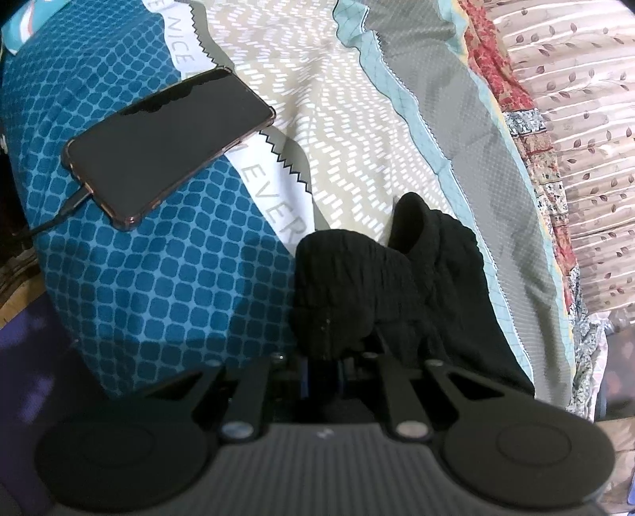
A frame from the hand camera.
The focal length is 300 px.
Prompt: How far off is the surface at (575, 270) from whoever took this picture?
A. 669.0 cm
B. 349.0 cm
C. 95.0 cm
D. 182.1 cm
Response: C

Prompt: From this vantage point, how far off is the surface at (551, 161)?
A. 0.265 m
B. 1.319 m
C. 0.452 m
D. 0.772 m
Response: D

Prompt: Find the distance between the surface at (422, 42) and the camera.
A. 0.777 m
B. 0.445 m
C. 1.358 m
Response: B

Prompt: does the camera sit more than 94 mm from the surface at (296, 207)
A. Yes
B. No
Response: A

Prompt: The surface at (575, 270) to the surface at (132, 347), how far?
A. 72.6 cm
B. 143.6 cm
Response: B

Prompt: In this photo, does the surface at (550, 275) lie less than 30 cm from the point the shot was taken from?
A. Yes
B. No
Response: B

